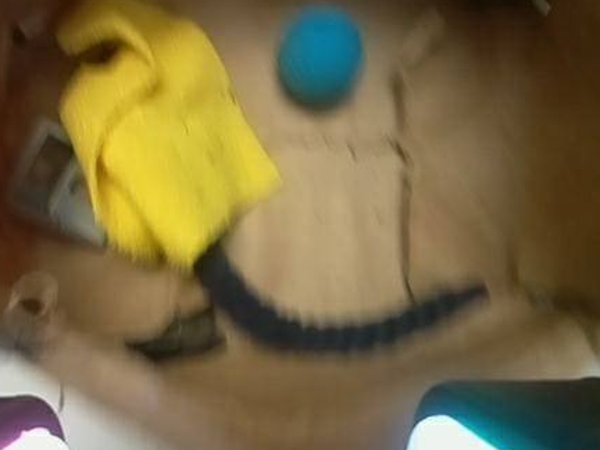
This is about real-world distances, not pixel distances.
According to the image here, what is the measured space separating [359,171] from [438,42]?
0.082m

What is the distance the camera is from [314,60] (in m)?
0.234

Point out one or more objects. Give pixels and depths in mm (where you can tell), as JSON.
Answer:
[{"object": "crumpled yellow cloth", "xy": [157, 134], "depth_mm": 210}, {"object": "dark navy twisted rope", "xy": [338, 328]}, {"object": "blue ball", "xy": [320, 53], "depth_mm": 234}]

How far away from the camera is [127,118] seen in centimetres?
20.5

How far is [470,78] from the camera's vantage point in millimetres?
259

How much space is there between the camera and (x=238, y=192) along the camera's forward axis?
23.5 centimetres

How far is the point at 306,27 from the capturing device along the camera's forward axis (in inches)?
9.27

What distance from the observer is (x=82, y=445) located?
21.3 centimetres

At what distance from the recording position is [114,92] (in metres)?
0.202

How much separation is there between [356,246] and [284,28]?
0.119m

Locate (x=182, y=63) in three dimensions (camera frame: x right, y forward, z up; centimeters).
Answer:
(-5.6, 22.1, 7.9)

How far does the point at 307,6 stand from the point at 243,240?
0.420ft

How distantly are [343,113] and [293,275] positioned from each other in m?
0.091

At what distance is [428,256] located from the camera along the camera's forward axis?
9.89 inches

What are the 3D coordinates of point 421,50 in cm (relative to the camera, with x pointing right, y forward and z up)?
(6.5, 26.1, 9.3)
